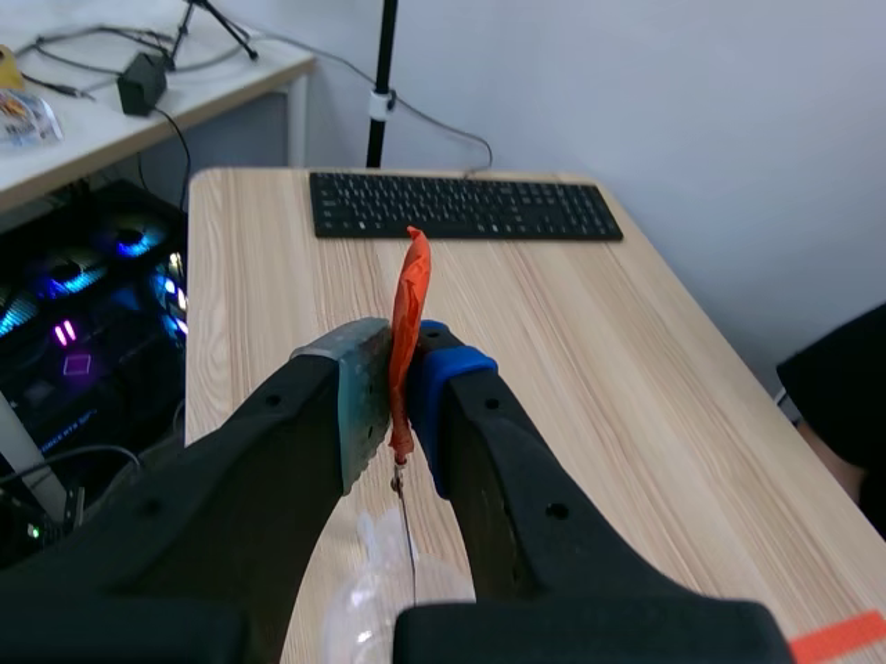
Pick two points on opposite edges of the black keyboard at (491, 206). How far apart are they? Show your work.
Physical size ≈ 40.5 cm
Opposite edges: (311, 205), (608, 208)
Size in the image = √((608 - 311)² + (208 - 205)²) = 297 px
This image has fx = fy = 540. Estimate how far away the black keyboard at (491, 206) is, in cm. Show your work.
Depth = focal length × physical size / size in the image = 540 × 40.5 / 297 = 73.6 cm
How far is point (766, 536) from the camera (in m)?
0.477
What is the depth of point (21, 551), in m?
0.359
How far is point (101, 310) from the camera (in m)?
1.056
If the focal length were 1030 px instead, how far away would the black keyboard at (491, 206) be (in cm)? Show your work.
Depth = focal length × physical size / size in the image = 1030 × 40.5 / 297 = 140.5 cm
